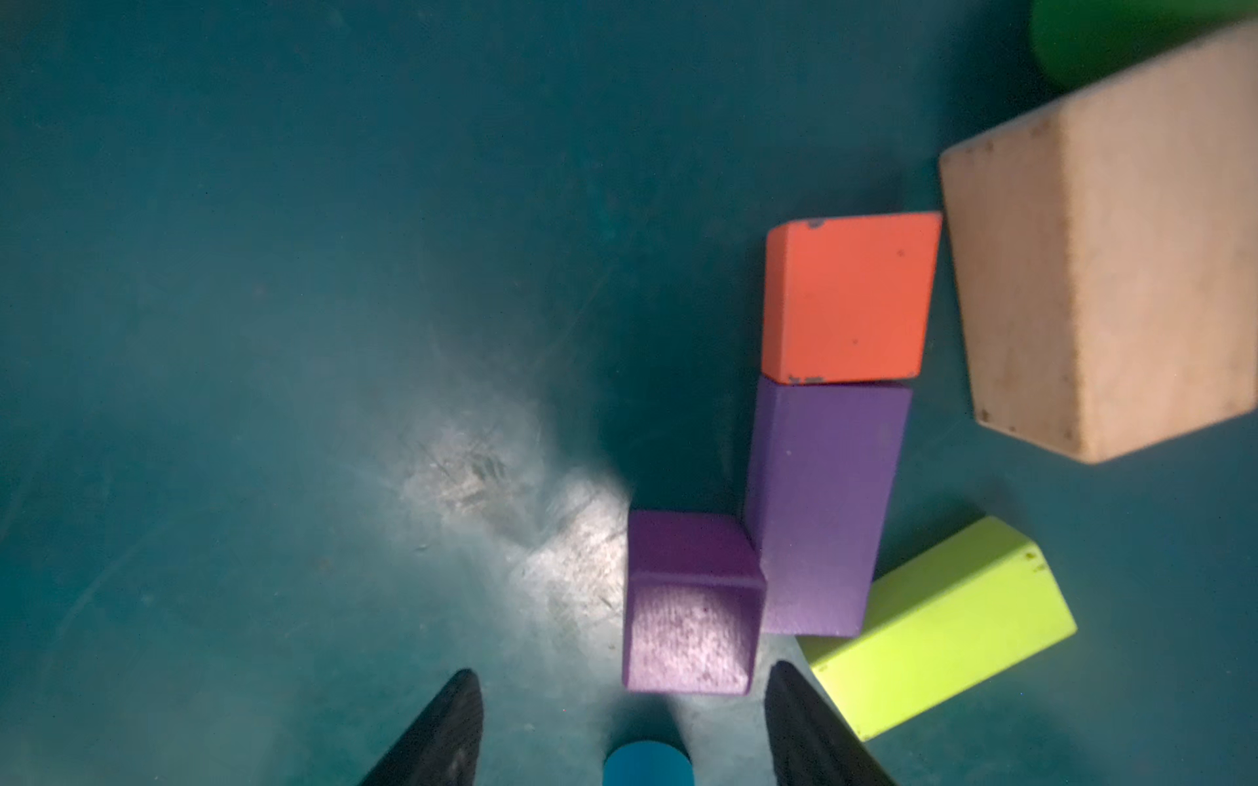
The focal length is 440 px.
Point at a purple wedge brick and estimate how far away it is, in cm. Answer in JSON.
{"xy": [827, 435], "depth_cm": 9.6}
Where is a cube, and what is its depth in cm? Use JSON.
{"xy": [1103, 198], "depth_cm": 6.9}
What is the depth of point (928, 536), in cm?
11.8
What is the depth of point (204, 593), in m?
0.130
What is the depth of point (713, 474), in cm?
11.5
